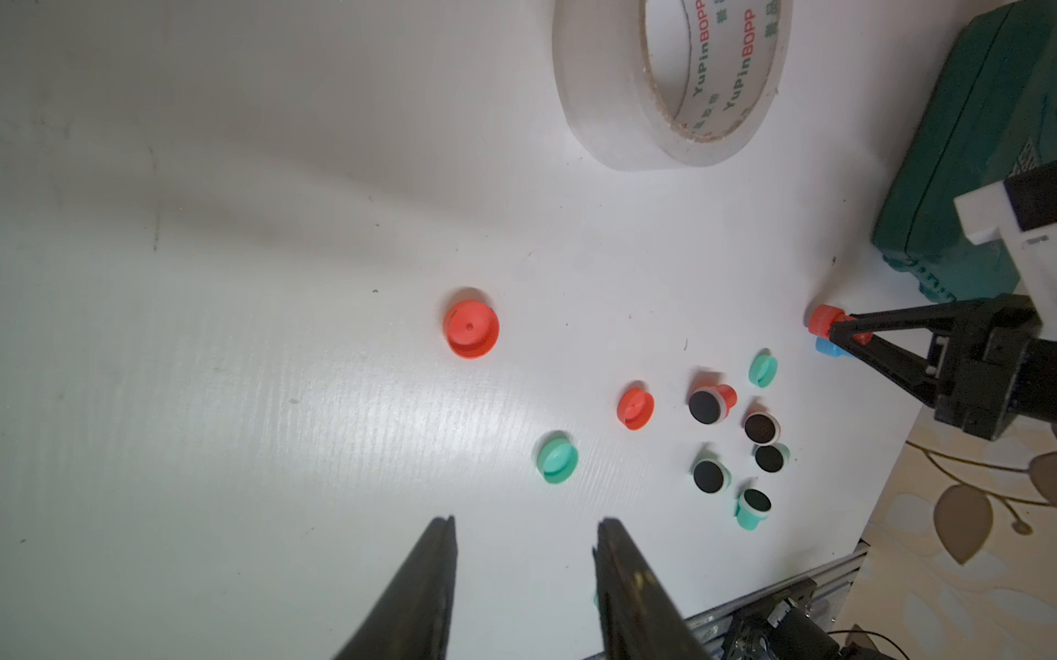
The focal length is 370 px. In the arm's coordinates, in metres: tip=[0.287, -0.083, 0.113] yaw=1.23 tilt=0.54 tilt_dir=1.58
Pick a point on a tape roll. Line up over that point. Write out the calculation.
Tape roll: at (624, 131)
Going straight down, the gripper lands at: (426, 385)
Offset right in the image ≈ 0.081 m
Offset up in the image ≈ 0.105 m
Image right, in the arm's axes = (cos(yaw), sin(yaw)) = (cos(1.23), sin(1.23)) = (0.334, 0.942)
Image up, in the arm's axes = (-sin(yaw), cos(yaw)) = (-0.942, 0.334)
Move = offset right · image right + offset up · image up = 0.081 · (0.334, 0.942) + 0.105 · (-0.942, 0.334) = (-0.072, 0.111) m
Goal = tip + move = (0.287, -0.083) + (-0.072, 0.111) = (0.215, 0.028) m
Distance to move = √((-0.072)² + 0.111²) = 0.132 m
Lined up before moving (within 0.02 m)? 0.132 ≥ 0.02, so no
